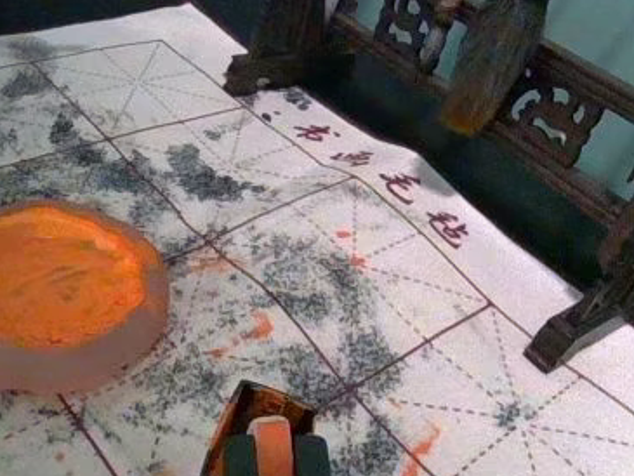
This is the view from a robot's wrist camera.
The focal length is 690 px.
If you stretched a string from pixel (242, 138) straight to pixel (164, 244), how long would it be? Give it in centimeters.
10.9 centimeters.

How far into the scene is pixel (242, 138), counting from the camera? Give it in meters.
0.405 meters.

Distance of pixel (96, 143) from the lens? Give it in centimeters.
36.8 centimeters.

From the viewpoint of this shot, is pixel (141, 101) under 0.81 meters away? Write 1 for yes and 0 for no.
1

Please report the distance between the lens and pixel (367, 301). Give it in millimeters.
316 millimeters.

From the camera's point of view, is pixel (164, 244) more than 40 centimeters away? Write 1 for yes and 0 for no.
0

